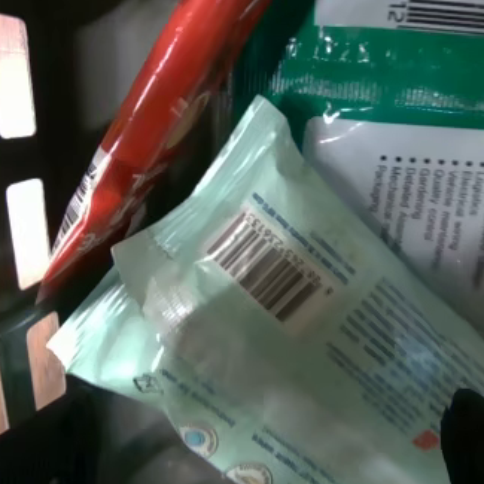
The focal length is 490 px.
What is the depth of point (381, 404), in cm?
13.0
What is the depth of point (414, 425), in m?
0.131
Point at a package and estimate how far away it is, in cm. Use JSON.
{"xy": [261, 323], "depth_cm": 12.4}
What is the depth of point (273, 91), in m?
0.117
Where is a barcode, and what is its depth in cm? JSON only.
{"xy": [463, 5], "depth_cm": 10.7}
